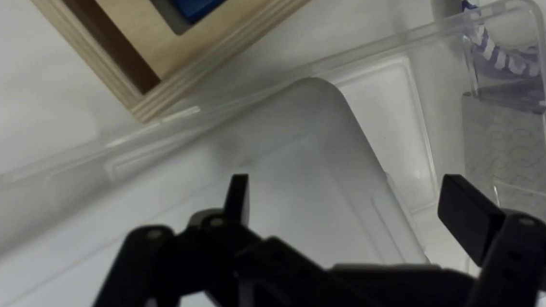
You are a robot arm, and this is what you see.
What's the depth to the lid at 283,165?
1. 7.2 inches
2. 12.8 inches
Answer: 1
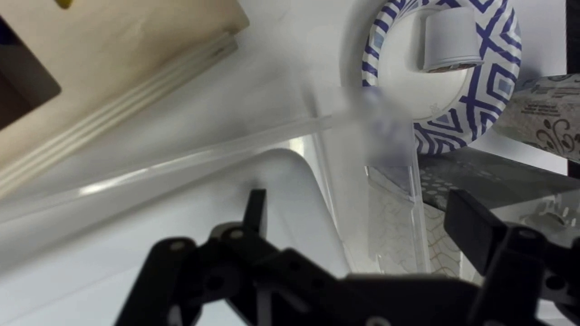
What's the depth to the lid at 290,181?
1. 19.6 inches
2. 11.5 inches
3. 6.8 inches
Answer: 3
